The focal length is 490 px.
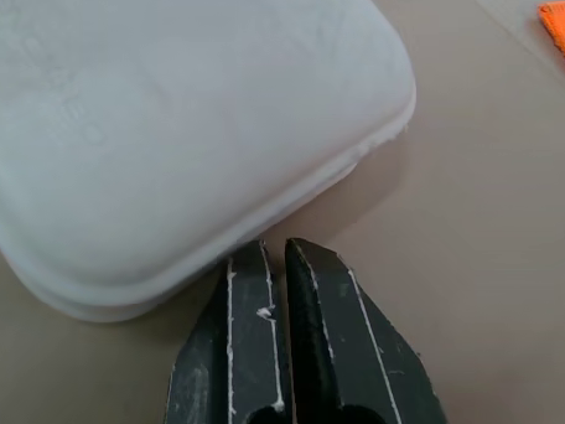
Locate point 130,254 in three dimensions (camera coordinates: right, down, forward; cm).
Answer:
(-2.4, 0.7, 7.5)

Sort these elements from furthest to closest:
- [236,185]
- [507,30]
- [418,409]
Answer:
[507,30]
[236,185]
[418,409]

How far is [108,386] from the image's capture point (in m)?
0.081

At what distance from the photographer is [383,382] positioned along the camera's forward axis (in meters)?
0.063

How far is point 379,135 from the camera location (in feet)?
0.351

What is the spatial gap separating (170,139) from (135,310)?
0.099 ft

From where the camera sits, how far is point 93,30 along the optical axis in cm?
8.4

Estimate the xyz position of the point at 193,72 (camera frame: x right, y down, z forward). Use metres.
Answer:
(-0.016, -0.026, 0.088)

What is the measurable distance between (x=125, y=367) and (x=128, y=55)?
0.182ft

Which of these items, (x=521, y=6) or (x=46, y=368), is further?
(x=521, y=6)

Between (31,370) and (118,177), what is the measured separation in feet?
0.120

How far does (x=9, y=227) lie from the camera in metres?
0.076

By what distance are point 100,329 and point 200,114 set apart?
42mm

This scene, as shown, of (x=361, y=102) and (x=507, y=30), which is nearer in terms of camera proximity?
(x=361, y=102)

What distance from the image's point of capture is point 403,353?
2.65 inches

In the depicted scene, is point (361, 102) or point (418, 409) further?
point (361, 102)

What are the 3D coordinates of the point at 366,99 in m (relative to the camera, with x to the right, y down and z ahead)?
(0.017, -0.023, 0.101)

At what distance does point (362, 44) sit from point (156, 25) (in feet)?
0.144

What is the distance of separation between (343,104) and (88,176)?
5.1 cm

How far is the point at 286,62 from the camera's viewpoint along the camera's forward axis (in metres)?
0.096

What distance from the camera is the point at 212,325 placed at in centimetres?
6.9

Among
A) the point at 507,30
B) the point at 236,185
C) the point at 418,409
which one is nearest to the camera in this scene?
the point at 418,409

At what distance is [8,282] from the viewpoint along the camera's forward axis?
3.22 inches
